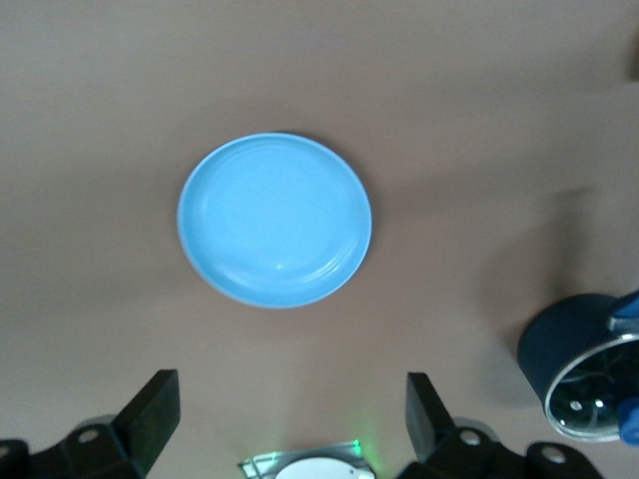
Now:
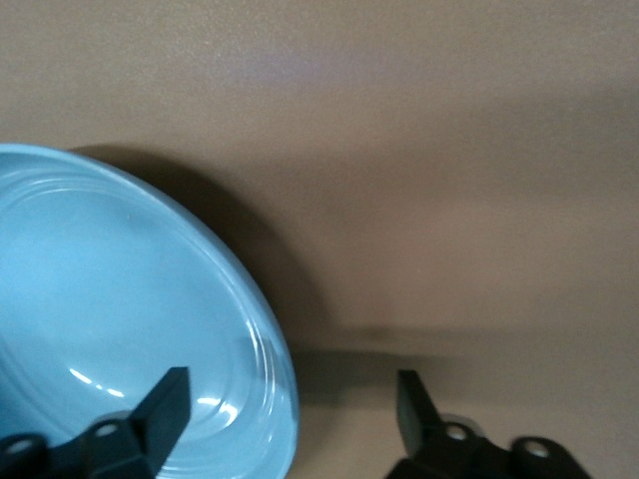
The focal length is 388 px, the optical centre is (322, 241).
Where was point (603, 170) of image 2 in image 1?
[459, 121]
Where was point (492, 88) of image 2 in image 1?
[424, 98]
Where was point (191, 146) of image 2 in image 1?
[315, 128]
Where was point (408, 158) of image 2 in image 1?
[398, 124]
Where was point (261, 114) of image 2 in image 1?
[344, 114]
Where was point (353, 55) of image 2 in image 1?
[378, 91]
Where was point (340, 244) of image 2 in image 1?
[376, 160]
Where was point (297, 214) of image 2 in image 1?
[358, 150]
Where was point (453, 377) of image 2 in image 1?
[420, 207]
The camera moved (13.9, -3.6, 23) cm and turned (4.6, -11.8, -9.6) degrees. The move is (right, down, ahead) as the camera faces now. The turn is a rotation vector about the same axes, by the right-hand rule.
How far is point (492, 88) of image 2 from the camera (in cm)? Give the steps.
Same point in image 1: (424, 98)
Lens distortion: small
Corrected for the turn = (424, 98) rotated by (-4.6, 11.8, 9.6) degrees = (534, 149)
Parallax in y = 149 - 88 = 61 px
Pixels from centre = 149 - 241 = -92 px
Depth = (focal length * move down - pixels from centre * move ahead) / parallax = (388 * (-3.6) - (-92) * 23) / 61 = (-1396.8 - (-2116)) / 61 = 719.2 / 61 = 11.8 cm
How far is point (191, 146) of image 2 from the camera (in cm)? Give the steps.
Same point in image 1: (315, 128)
Lens distortion: small
Corrected for the turn = (315, 128) rotated by (-4.6, 11.8, 9.6) degrees = (411, 166)
Parallax in x = 411 - 191 = 220 px
Pixels from centre = 411 - 322 = 89 px
Depth = (focal length * move right - pixels from centre * move ahead) / parallax = (388 * 13.9 - 89 * 23) / 220 = (5393.2 - 2047) / 220 = 3346.2 / 220 = 15.2 cm
